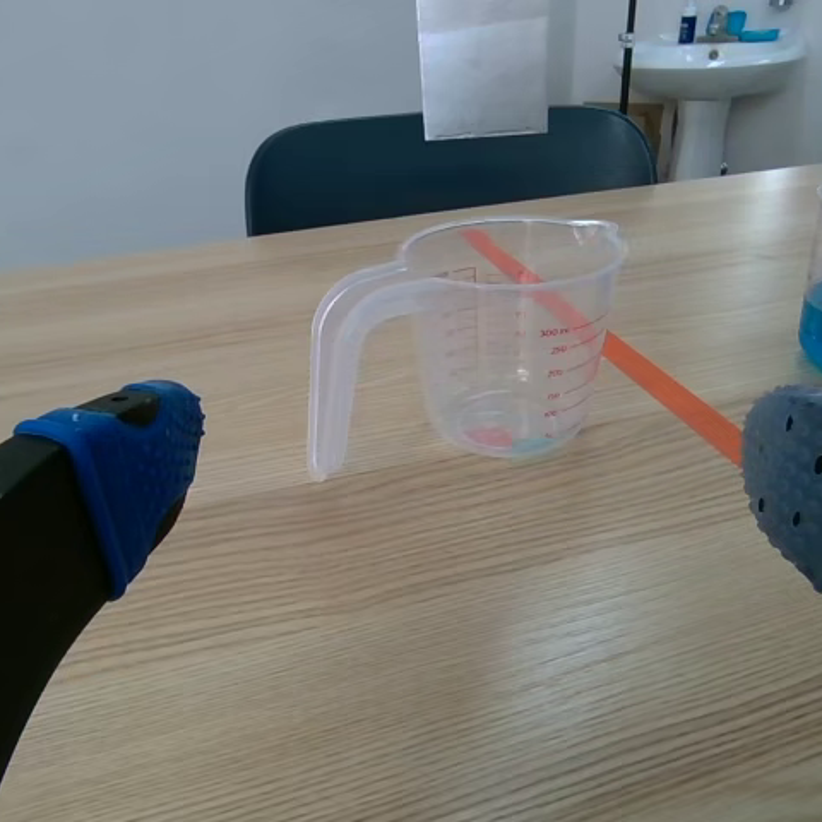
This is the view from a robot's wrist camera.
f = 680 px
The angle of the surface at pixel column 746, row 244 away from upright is 90 degrees.
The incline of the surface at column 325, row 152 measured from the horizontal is 56 degrees.
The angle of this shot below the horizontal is 31 degrees.
